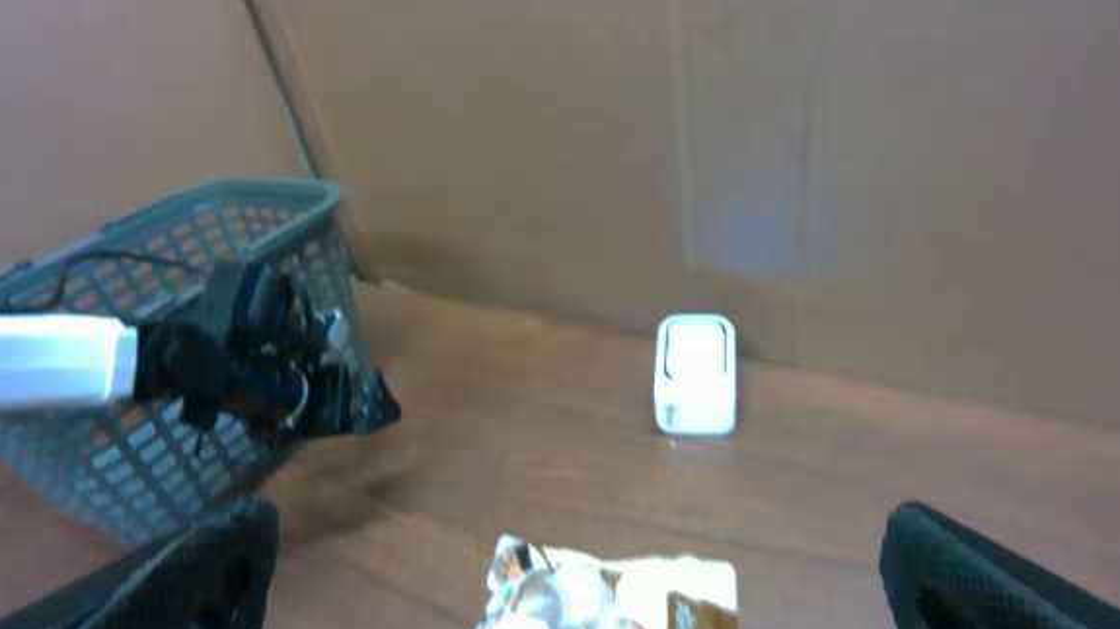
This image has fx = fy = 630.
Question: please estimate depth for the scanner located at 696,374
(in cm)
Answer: approx. 72.2 centimeters

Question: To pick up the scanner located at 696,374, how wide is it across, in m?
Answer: approx. 0.092 meters

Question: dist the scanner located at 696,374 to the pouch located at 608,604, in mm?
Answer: approx. 271 millimeters

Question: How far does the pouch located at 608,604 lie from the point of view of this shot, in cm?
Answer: approx. 55.2 centimeters

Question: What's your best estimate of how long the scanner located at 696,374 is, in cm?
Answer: approx. 14.4 centimeters

